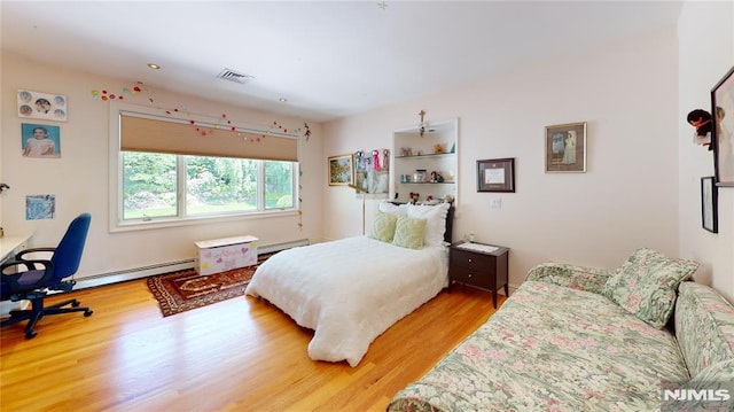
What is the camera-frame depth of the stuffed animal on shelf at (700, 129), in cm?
143.5
